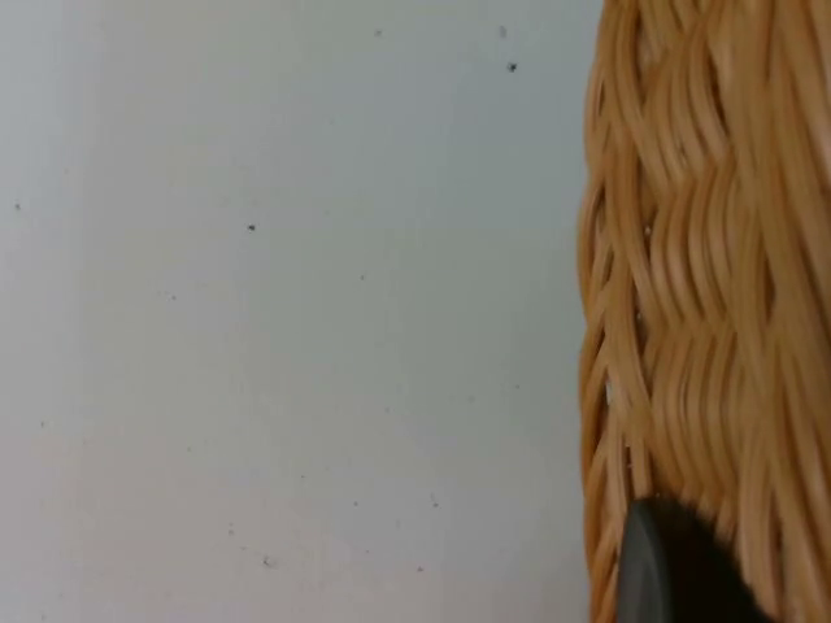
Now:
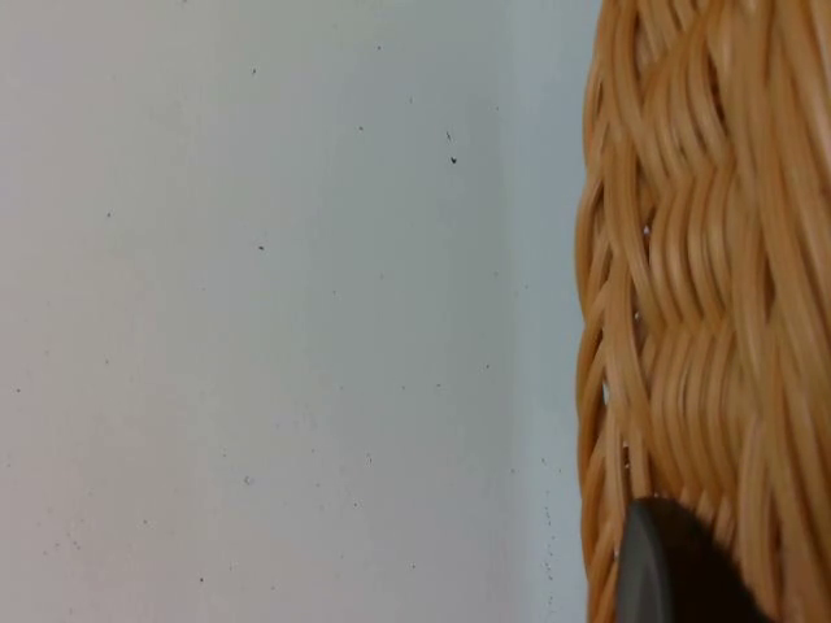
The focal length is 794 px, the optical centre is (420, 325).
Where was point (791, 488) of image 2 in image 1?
on the gripper
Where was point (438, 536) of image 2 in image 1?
[541, 596]
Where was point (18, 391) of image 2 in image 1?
out of view
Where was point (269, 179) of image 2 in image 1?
[251, 134]
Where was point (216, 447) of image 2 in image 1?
[220, 524]
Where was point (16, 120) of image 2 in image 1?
out of view
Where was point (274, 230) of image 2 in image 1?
[267, 205]
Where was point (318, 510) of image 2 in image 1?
[375, 589]
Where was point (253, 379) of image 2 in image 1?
[263, 420]
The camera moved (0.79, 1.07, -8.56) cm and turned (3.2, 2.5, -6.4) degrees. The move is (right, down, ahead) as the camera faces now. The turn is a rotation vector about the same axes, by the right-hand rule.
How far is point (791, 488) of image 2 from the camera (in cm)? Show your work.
In image 1: it moves with the camera, so can't triangulate
Depth ≈ 8.1 cm
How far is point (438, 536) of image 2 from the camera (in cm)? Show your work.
In image 1: (541, 596)
Lens distortion: small
Without the rotation = (541, 596) rotated by (-3.2, -2.5, 6.4) degrees = (474, 655)
Parallax in y = 655 - 536 = 119 px
Pixels from centre = 655 - 325 = 330 px
Depth = (focal length * move down - pixels from centre * move ahead) / parallax = (794 * 1.07 - 330 * (-8.56)) / 119 = (849.58 - (-2824.8)) / 119 = 3674.38 / 119 = 30.9 cm
